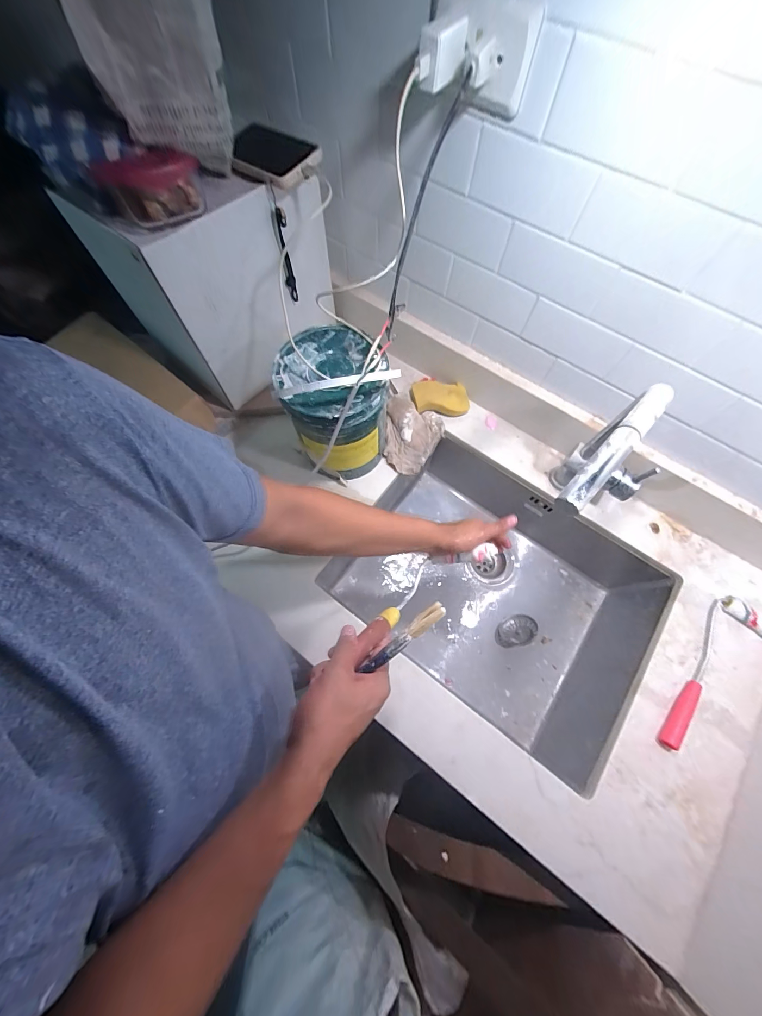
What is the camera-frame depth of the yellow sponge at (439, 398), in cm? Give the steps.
Edges: (409, 393), (469, 402)
Actual span across the line of sight ≈ 13.0 cm
Apparent span = √((469 − 409)² + (402 − 393)²) = 61 px
Focal length ≈ 340 px
Distance = focal length × actual span ÷ apparent span = 340 × 13.0 ÷ 61 = 72.5 cm
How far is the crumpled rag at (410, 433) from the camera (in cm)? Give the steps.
Edges: (405, 392), (405, 475)
Actual span across the line of sight ≈ 17.4 cm
Apparent span = 475 − 392 = 83 px
Distance = focal length × actual span ÷ apparent span = 340 × 17.4 ÷ 83 = 71.3 cm
